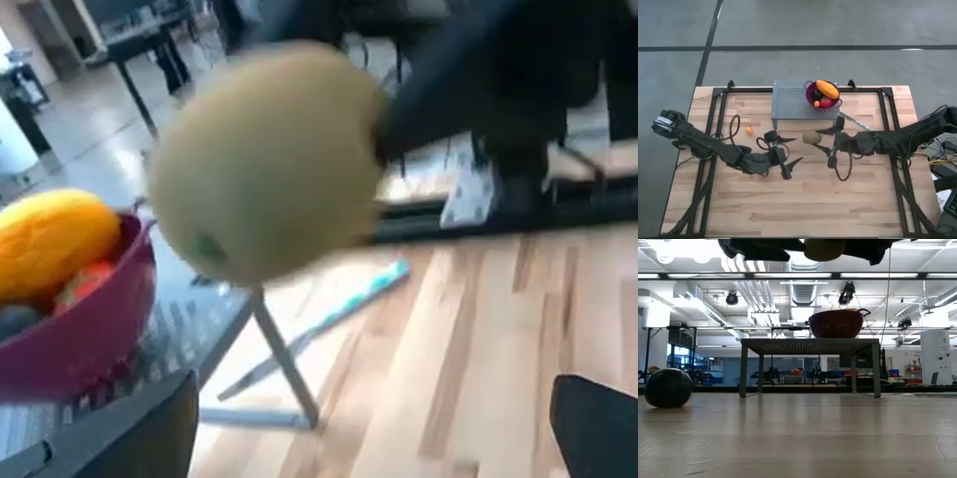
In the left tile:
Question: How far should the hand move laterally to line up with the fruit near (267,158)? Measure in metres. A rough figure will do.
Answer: 0.02 m left

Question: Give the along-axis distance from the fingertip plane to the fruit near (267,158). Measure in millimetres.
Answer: 17 mm

